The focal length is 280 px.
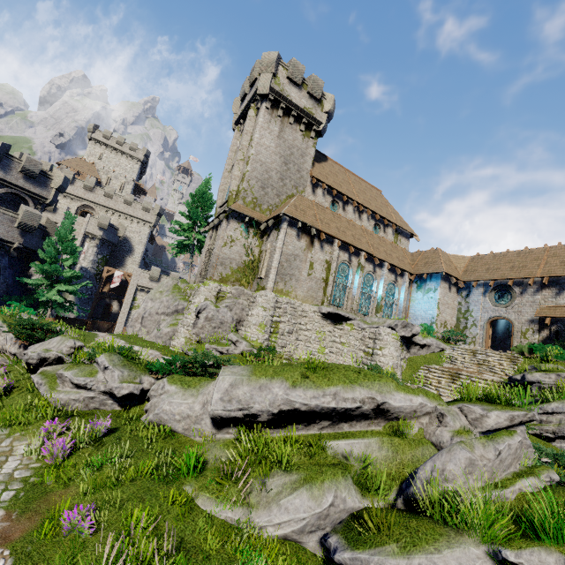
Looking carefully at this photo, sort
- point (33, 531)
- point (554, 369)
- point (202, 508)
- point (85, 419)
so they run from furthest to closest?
1. point (554, 369)
2. point (85, 419)
3. point (202, 508)
4. point (33, 531)

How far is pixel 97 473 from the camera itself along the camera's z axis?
6820 mm

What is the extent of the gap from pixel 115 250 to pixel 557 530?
56265mm

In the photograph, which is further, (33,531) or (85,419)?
(85,419)

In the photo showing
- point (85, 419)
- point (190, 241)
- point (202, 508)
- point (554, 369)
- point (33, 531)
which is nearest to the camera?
point (33, 531)

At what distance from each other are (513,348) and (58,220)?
5566cm

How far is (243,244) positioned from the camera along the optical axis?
22172 mm

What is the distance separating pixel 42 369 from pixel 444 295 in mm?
27941

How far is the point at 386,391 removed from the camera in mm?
8562

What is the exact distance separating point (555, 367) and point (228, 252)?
2050cm

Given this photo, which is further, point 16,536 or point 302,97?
point 302,97

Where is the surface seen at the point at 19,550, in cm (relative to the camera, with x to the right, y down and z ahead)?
(-449, 458, 483)

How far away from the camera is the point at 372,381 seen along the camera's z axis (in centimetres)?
882

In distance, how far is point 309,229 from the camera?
21.8 metres

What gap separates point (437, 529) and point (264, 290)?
1536cm

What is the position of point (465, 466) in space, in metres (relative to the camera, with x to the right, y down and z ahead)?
(3.78, 3.79, 5.82)

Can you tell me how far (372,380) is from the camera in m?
8.90

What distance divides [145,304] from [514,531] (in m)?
27.1

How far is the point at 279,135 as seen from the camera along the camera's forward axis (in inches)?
962

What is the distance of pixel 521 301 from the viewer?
72.5ft

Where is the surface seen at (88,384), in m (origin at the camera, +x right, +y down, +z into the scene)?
(-6.74, 3.54, 9.82)

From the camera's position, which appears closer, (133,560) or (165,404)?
(133,560)

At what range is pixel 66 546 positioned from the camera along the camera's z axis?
5039 millimetres
